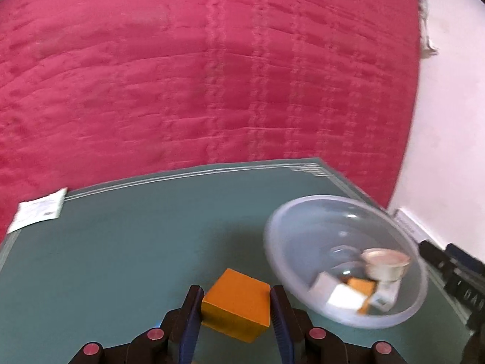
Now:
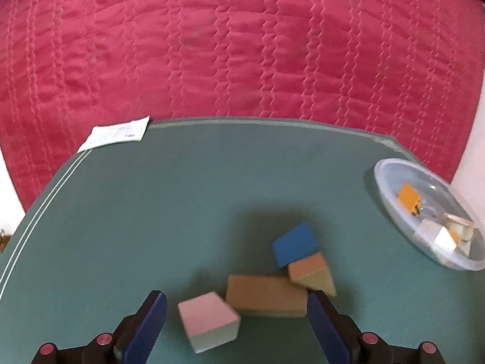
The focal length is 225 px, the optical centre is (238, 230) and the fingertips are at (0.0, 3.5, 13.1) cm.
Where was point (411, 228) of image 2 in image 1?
[299, 292]
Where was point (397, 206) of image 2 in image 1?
[283, 267]
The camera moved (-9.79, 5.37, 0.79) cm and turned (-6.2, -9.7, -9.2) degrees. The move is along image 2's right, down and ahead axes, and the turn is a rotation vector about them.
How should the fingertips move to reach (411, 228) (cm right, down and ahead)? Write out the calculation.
In image 1: (299, 292)
Lens distortion: too large to triangulate
Depth by eye ≈ 18.9 cm
Right of the camera ≈ 18.6 cm
Down from the camera ≈ -0.3 cm
Offset = (right, down, depth) - fingertips = (18.6, -0.3, 18.9) - (0.0, 3.5, 13.1) = (18.6, -3.8, 5.8) cm
Would closing now pinch that exact spot? no
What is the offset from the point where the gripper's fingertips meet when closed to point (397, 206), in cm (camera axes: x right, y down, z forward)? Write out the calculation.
In image 1: (283, 267)
Lens distortion: too large to triangulate
Depth by eye ≈ 20.0 cm
Right of the camera ≈ 17.3 cm
Down from the camera ≈ -2.6 cm
Offset = (right, down, depth) - fingertips = (17.3, -2.6, 20.0) - (0.0, 3.5, 13.1) = (17.3, -6.1, 6.9) cm
Would closing now pinch that exact spot? no
